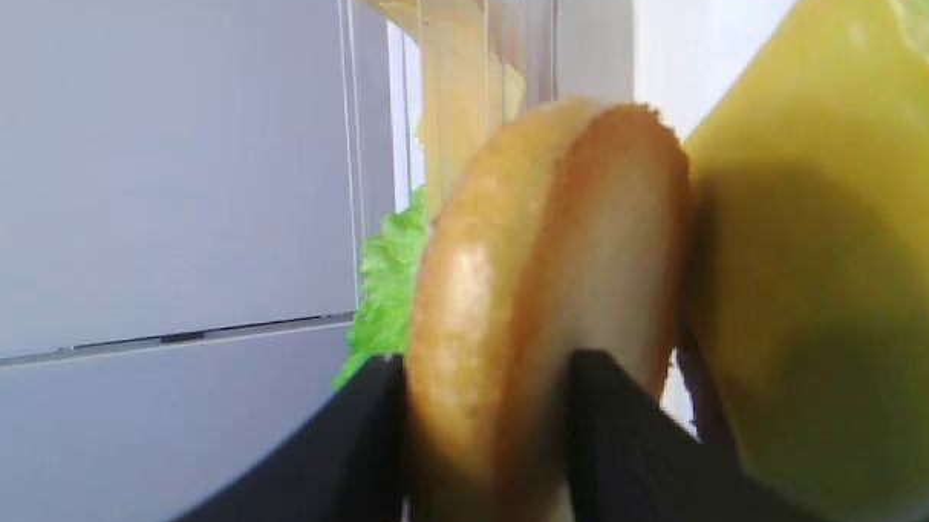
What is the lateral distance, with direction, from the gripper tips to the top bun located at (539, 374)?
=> 0.008 m right.
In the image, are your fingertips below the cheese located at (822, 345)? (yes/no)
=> Yes.
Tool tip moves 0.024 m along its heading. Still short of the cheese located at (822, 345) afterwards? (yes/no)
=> No.
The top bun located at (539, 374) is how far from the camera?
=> About 0.107 m.
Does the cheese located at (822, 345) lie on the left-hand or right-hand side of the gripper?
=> Right.
